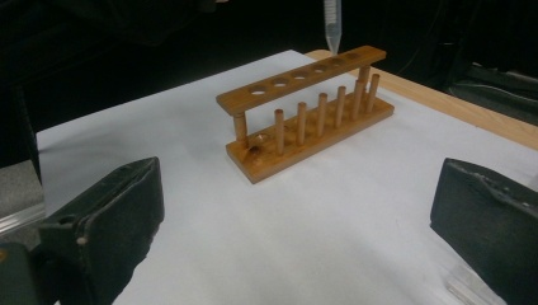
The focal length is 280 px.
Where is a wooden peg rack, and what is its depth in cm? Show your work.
Position in the image: (268, 150)
Endpoints: (236, 139), (376, 89)
Apparent size = √((376 - 236)² + (139 - 89)²) = 149 px
True size ≈ 19.3 cm
Distance from the camera = focal length · true size / apparent size = 280 · 19.3 / 149 = 36.3 cm
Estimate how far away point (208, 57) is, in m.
1.037
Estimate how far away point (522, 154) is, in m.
0.327
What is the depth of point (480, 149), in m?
0.337
